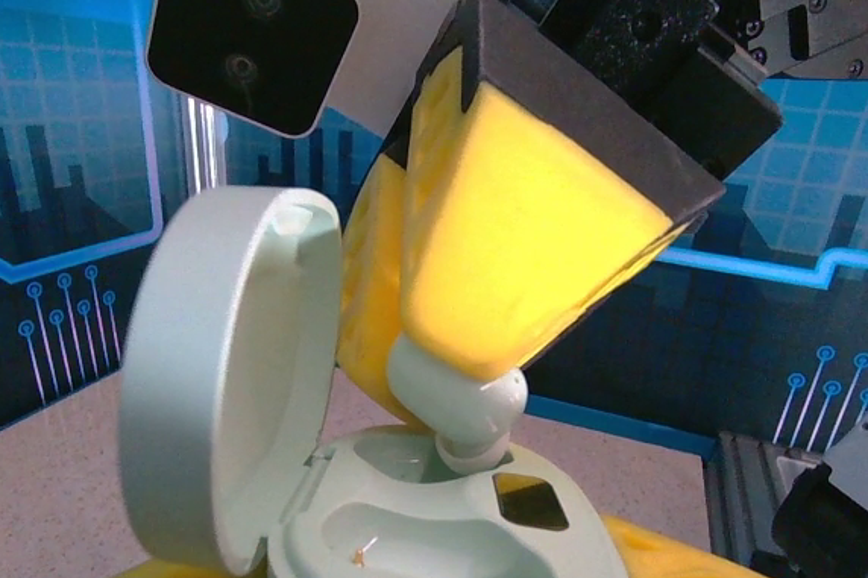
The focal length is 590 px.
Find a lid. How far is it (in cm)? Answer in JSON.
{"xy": [191, 367], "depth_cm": 4.8}
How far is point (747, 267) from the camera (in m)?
0.645
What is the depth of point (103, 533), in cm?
49.3
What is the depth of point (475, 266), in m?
0.078
